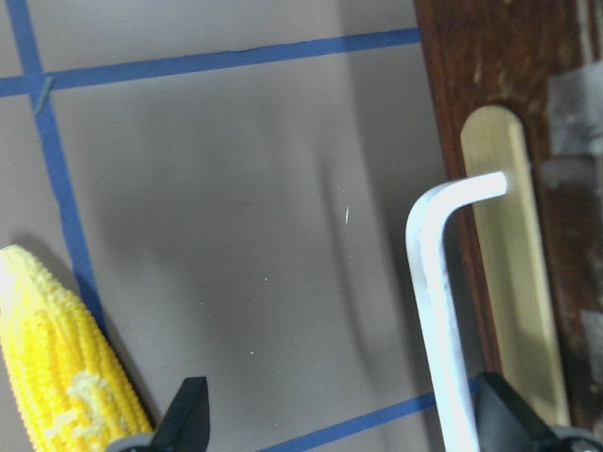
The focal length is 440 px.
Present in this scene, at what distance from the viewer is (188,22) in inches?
10.09

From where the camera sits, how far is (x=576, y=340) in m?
0.14

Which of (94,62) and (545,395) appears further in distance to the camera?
(94,62)

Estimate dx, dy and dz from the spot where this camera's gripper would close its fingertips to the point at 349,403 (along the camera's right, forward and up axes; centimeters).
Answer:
(1.7, 12.2, -5.6)

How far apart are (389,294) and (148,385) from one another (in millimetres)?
158

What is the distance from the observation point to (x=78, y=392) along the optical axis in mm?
203

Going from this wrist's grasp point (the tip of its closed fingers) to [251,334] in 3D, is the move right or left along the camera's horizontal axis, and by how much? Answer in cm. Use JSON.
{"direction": "left", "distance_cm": 4.5}

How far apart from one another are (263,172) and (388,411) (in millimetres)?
176

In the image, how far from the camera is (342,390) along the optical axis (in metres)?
0.28

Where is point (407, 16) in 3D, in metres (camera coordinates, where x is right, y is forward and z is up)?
(0.069, 0.290, 0.141)

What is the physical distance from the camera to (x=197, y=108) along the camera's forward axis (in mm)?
257

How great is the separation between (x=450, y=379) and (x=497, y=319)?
45mm

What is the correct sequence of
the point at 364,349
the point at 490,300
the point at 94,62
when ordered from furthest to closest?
the point at 364,349
the point at 94,62
the point at 490,300

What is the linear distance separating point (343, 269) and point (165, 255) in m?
0.11

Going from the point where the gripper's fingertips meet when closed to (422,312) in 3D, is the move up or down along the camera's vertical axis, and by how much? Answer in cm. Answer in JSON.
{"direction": "up", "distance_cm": 2.9}

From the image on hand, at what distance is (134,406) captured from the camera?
22.5cm

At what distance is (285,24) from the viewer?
0.887 feet

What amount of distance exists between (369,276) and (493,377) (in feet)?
0.49

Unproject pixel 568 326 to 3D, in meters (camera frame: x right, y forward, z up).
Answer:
(0.088, 0.144, -0.033)

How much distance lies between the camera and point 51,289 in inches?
8.44

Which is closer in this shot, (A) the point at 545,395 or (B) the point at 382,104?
(A) the point at 545,395

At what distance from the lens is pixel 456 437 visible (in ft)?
0.47

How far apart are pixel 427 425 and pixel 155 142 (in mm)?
253

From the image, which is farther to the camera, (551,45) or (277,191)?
(277,191)

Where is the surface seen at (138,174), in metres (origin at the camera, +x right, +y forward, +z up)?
(-0.095, 0.250, 0.030)

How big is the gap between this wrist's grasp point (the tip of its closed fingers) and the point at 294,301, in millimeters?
115

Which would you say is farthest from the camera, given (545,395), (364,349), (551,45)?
(364,349)
